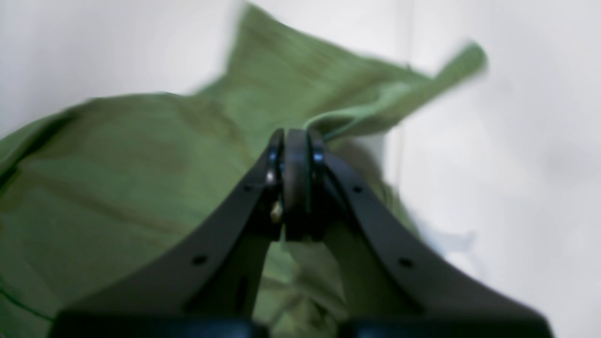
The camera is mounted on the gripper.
Operator: How far does the camera sit from the t-shirt near 141,178? Roughly is fine. Answer in a sentence.
Robot: From the viewpoint of this photo, the t-shirt near 141,178 is 0.20 m away.
